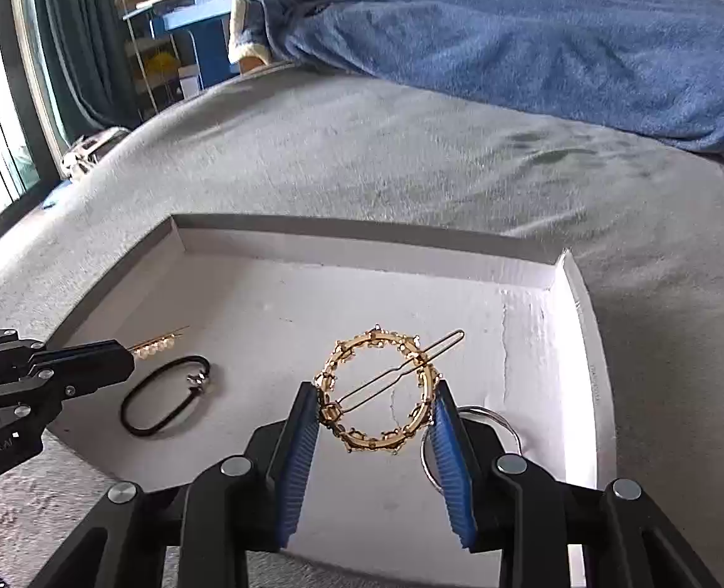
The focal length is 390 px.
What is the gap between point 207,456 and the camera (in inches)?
6.56

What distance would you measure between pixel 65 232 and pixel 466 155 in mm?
471

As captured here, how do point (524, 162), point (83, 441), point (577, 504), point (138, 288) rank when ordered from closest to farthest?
point (577, 504)
point (83, 441)
point (138, 288)
point (524, 162)

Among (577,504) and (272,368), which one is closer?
(577,504)

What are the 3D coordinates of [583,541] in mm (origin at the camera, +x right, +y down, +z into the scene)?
(48, 54, 61)

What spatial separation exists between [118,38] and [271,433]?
2.230 meters

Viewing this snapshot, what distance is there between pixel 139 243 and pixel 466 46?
2.301ft

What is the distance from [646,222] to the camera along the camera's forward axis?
0.980ft

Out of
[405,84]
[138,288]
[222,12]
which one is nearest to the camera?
[138,288]

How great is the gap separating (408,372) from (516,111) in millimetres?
639

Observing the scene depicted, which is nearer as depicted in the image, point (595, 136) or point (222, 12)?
point (595, 136)

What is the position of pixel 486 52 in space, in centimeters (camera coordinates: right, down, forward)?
(23.8, -46.9, 61.6)

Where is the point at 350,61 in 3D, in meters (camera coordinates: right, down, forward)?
(-0.027, -0.509, 0.735)

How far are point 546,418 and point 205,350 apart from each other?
0.194 metres

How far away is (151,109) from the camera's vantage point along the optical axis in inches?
67.59

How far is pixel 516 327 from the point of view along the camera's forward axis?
0.212 meters

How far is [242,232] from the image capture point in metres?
0.271

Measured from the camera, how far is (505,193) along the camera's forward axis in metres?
0.335

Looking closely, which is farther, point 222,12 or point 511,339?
point 222,12

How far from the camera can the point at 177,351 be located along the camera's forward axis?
21.9 cm

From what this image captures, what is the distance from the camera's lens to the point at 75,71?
120.0cm

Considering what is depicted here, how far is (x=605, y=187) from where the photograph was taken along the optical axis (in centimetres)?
34.6

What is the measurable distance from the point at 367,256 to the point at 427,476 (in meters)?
0.147
